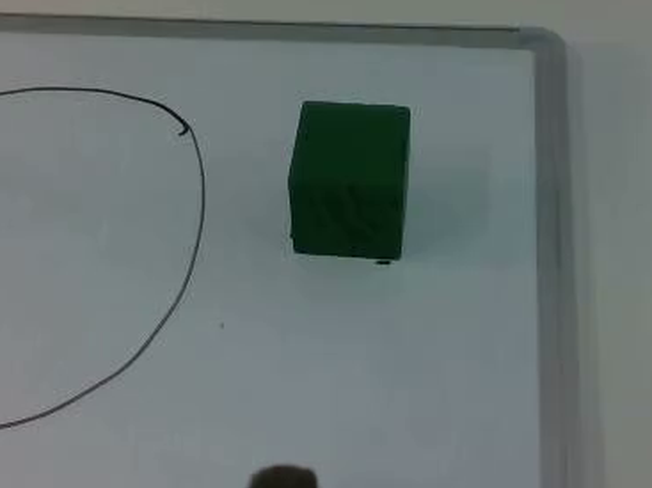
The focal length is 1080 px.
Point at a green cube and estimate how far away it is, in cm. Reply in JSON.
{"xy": [350, 178], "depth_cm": 45.1}
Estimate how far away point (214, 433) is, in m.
0.429
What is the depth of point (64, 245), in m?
0.497
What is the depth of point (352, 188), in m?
0.453
